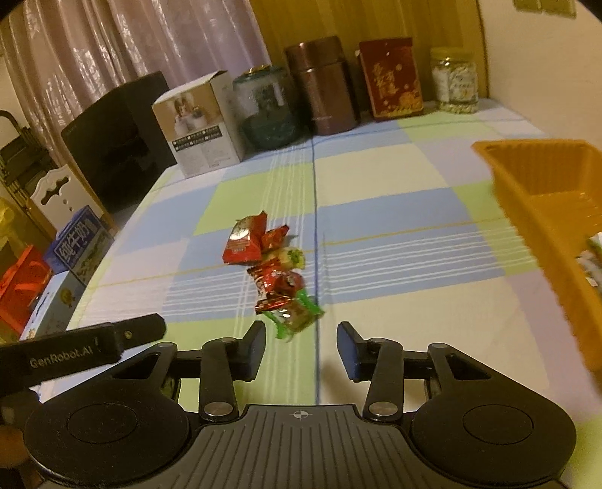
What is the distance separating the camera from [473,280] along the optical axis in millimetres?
207

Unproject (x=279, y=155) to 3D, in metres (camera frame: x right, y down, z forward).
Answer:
(-0.037, -0.194, 0.496)

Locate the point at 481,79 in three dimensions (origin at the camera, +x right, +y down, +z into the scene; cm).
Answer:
(43.6, -43.2, 46.3)

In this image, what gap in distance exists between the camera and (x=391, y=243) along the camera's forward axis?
0.266 m

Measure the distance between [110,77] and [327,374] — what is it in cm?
175.6

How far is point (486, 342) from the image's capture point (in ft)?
0.550

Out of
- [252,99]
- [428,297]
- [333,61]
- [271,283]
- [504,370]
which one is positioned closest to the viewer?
[504,370]

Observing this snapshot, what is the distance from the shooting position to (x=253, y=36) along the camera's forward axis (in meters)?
1.011

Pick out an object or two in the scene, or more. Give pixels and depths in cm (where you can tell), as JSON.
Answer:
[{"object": "dark red packet", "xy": [275, 285], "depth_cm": 24.4}, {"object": "orange tray", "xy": [545, 211]}, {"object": "green packet", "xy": [296, 317], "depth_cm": 22.6}]

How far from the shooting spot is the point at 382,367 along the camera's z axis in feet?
0.249

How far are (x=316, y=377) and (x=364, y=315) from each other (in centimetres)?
6.3

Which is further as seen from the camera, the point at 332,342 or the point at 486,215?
the point at 486,215

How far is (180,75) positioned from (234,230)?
1.359 meters

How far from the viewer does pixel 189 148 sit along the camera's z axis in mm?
497

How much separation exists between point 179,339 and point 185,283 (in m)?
0.079

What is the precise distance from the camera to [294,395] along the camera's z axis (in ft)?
0.620

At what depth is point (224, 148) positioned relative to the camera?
49.9 centimetres

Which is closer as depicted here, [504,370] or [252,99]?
[504,370]
